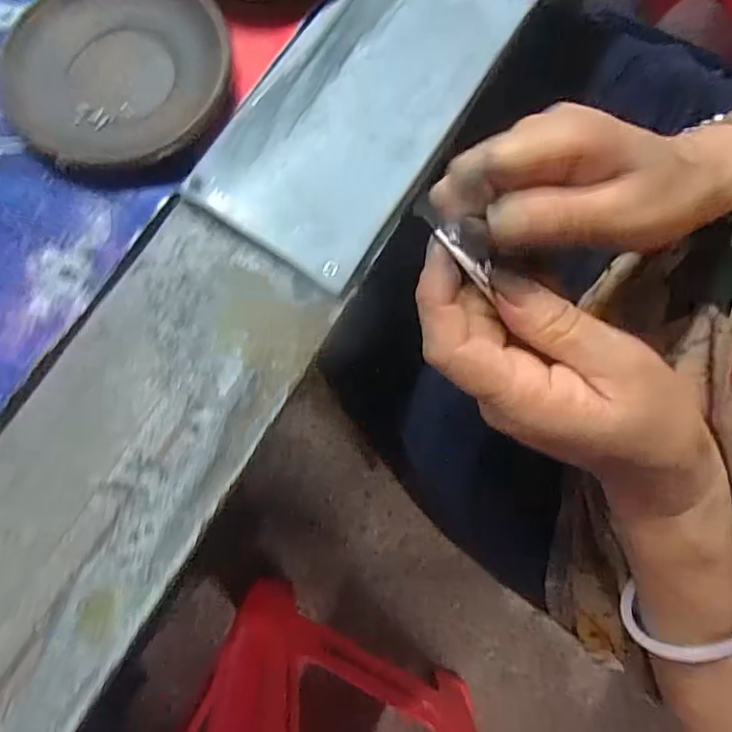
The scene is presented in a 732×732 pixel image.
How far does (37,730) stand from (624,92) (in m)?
1.269

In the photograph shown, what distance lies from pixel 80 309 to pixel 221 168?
95 millimetres

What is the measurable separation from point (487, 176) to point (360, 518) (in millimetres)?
758

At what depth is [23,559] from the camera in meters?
0.224

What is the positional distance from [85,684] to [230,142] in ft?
0.809

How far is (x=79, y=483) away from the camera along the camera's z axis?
0.759 ft

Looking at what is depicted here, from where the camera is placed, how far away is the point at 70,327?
24.1 centimetres

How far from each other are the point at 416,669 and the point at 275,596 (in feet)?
0.801

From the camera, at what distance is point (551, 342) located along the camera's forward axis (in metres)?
0.212

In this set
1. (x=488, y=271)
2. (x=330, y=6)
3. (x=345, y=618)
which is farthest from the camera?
(x=345, y=618)

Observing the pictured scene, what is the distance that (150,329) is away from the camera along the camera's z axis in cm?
24.7

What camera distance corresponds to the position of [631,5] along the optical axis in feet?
3.380

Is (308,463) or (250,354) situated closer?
(250,354)

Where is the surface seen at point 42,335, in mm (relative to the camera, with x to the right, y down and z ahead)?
(-151, -15, 239)

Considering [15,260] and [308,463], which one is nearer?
[15,260]

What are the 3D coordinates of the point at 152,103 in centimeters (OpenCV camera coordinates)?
(-10.9, -13.3, 25.8)

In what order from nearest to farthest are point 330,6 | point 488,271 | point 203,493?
point 488,271 < point 203,493 < point 330,6

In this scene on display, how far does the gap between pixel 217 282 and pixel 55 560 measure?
0.141m

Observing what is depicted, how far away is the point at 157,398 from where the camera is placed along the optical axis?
9.46 inches

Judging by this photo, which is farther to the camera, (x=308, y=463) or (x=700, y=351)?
(x=308, y=463)

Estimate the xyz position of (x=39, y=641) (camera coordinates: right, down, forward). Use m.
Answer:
(-0.136, 0.114, 0.219)

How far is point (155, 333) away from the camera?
24.7 cm

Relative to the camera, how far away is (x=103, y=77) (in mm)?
260
